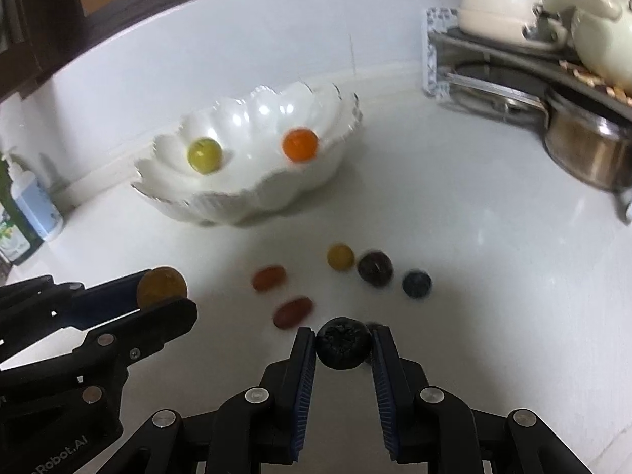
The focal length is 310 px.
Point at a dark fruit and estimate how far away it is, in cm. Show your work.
Pixel: (342, 342)
Edge pixels: (343, 317), (343, 370)
Apparent size = 370 - 317 = 53 px
Real size ≈ 2.1 cm
Depth = focal length * real size / apparent size = 310 * 2.1 / 53 = 12.3 cm
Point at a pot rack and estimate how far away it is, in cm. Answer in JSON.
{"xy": [561, 71], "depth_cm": 25.1}
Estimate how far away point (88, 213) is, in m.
0.399
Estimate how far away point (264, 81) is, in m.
0.450
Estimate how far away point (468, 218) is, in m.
0.284
